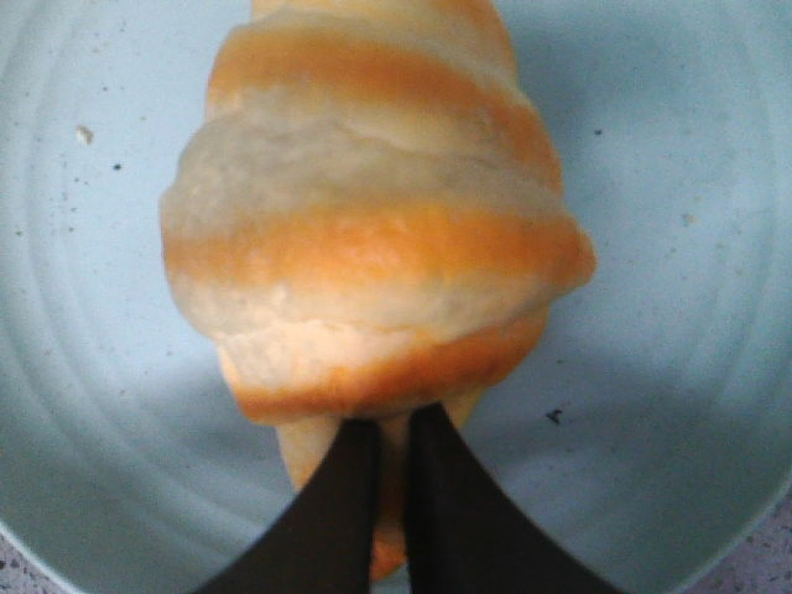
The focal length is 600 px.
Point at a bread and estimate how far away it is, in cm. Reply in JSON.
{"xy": [373, 240], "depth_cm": 9.1}
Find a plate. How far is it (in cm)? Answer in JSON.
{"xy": [639, 436], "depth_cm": 13.8}
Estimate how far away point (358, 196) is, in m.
0.093
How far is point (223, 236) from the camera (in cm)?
9.8
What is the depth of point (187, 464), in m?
0.139
